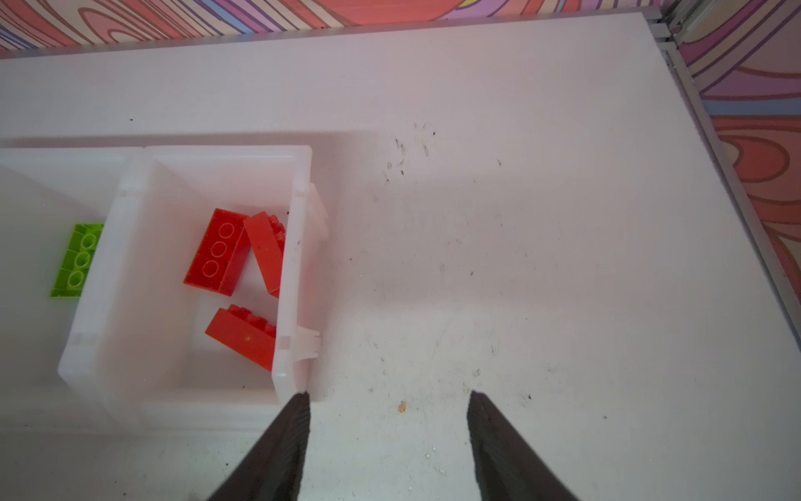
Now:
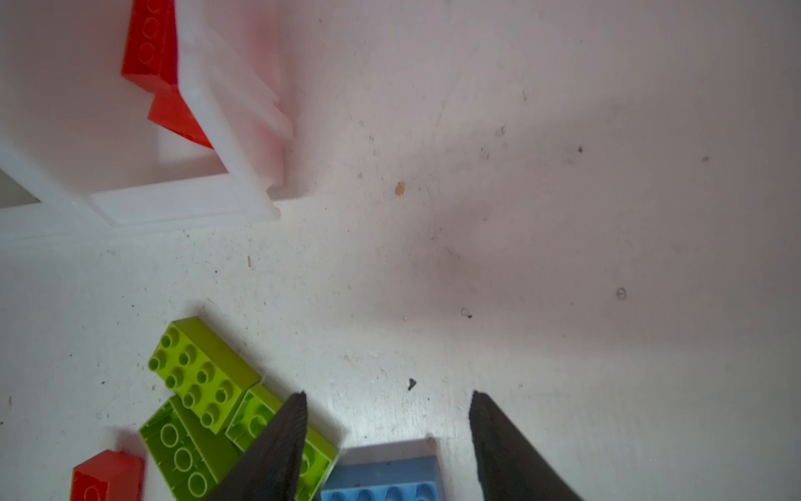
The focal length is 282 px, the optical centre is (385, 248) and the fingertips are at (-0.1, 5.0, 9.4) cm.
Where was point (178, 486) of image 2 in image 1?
out of view
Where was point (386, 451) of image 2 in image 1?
out of view
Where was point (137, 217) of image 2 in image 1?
[176, 423]
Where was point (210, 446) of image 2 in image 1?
out of view
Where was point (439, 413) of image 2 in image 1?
out of view
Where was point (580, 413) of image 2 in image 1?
out of view
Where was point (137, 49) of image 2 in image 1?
[203, 264]
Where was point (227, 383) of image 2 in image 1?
out of view
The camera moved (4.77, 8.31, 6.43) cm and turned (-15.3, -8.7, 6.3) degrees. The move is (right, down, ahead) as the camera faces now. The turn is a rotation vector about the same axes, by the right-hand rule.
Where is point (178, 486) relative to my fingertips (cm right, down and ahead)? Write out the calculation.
In image 1: out of view, so can't triangulate
Depth by eye ≈ 17.2 cm
Right of the camera ≈ -12.7 cm
Down from the camera ≈ 13.7 cm
From the fingertips = (right, down, depth) − fingertips = (-12.7, 13.7, 17.2) − (-0.1, 5.0, 9.4) = (-12.6, 8.7, 7.8) cm
Would the fingertips close on that exact spot? no
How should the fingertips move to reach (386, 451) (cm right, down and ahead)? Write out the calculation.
In image 1: out of view, so can't triangulate
Depth by eye ≈ 16.5 cm
Right of the camera ≈ 0.1 cm
Down from the camera ≈ 11.1 cm
From the fingertips = (right, down, depth) − fingertips = (0.1, 11.1, 16.5) − (-0.1, 5.0, 9.4) = (0.2, 6.1, 7.1) cm
Would the fingertips close on that exact spot? no
